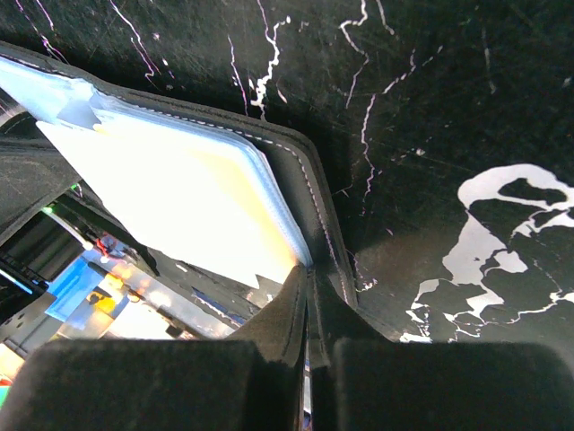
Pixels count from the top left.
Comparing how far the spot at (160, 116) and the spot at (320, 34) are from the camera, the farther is the spot at (160, 116).
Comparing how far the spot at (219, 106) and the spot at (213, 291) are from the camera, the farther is the spot at (213, 291).
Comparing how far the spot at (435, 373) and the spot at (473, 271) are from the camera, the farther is the spot at (473, 271).
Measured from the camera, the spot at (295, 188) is 9.7 centimeters away.
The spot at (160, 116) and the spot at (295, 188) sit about 3.9 centimeters from each other.
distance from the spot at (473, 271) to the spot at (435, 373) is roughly 7.6 centimeters
